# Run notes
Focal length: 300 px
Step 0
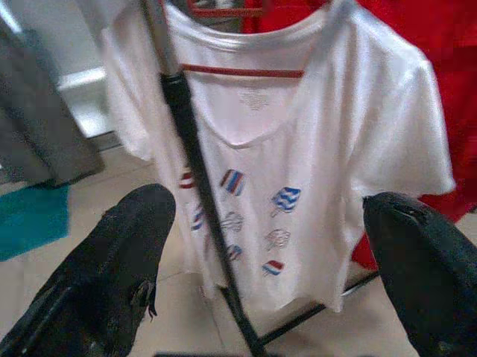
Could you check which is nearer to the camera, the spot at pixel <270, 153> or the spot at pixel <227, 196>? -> the spot at pixel <270, 153>
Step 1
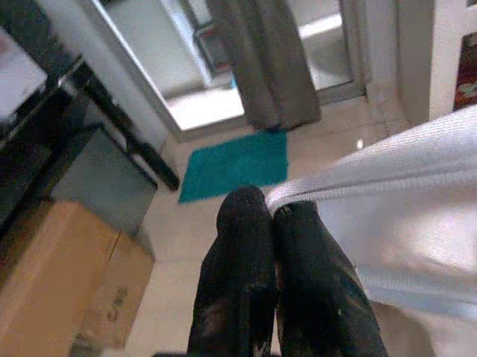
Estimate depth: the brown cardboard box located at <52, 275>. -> approximately 33.7 inches
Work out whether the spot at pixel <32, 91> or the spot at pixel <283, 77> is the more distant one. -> the spot at pixel <283, 77>
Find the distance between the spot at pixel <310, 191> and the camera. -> approximately 3.1 inches
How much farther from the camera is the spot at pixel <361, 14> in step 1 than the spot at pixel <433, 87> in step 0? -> 30.1 inches
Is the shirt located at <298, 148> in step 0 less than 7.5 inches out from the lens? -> no
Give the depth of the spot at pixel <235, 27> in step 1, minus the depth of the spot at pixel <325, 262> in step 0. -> 17.7 inches
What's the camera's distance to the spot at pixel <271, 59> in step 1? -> approximately 41.6 inches
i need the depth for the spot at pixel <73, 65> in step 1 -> approximately 38.6 inches
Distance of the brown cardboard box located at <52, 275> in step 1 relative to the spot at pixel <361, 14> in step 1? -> approximately 51.0 inches
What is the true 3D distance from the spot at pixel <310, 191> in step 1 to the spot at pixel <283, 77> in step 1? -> approximately 43.5 inches
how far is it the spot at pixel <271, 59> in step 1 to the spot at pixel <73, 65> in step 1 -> approximately 26.1 inches
